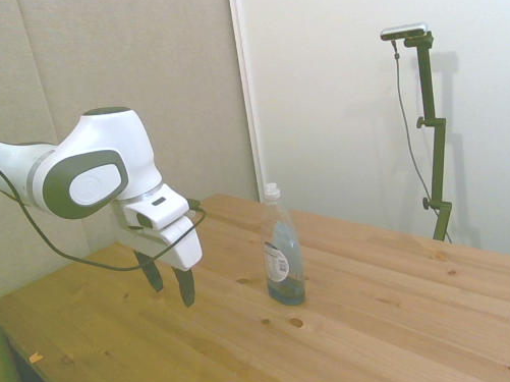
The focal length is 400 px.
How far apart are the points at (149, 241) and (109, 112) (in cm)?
21.8
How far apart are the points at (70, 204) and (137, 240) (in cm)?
18.3
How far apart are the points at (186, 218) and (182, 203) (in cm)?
2.5
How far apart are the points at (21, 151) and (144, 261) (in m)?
0.269
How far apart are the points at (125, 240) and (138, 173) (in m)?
0.175
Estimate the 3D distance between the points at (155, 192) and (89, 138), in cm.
12.7
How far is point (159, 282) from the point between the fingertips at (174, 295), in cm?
4.3
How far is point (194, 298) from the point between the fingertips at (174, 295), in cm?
4.9
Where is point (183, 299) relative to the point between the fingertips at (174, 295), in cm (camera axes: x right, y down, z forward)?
2.6, -0.9, -4.3
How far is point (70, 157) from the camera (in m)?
0.515
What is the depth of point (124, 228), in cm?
68.7
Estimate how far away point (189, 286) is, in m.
0.668
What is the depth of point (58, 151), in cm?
52.9
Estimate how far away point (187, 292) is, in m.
0.667
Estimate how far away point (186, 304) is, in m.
0.672
